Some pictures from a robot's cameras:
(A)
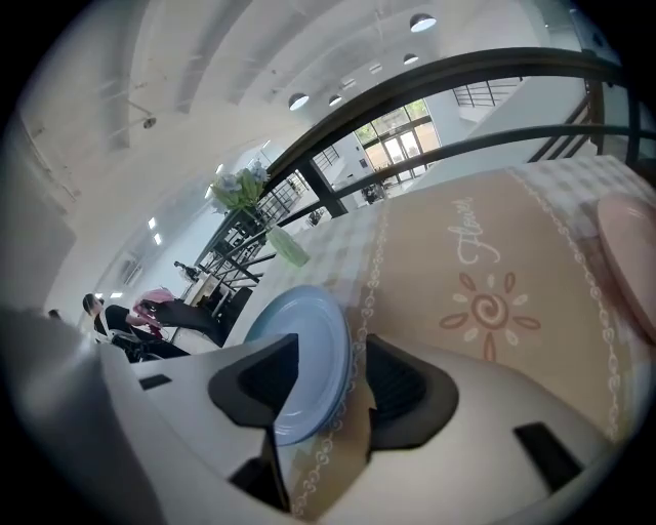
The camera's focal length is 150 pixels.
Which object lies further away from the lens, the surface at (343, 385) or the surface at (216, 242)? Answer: surface at (216, 242)
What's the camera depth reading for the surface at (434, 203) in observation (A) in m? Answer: 0.280
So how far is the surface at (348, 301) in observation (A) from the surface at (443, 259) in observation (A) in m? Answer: 0.161
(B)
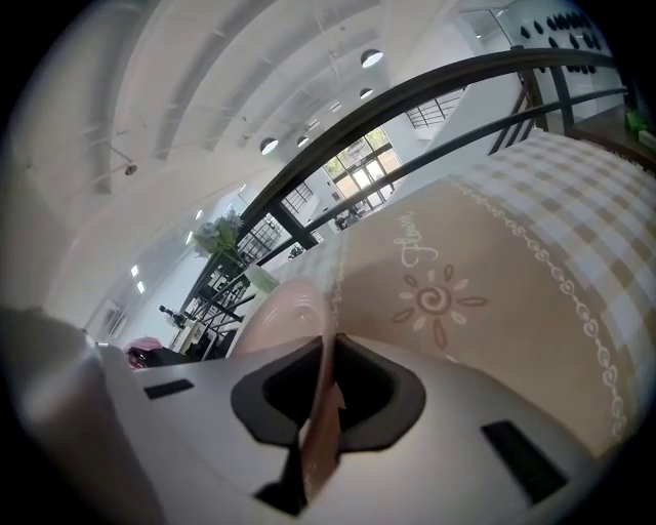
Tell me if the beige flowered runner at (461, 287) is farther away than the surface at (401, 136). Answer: No.
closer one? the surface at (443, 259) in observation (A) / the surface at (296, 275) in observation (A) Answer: surface at (443, 259) in observation (A)
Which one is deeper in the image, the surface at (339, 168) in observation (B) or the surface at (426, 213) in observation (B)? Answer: surface at (339, 168) in observation (B)
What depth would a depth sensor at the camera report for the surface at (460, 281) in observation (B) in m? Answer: 0.160
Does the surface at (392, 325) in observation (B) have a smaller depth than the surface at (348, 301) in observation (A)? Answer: Yes.
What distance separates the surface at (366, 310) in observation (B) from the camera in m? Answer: 0.228
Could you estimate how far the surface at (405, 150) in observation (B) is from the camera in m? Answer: 5.845
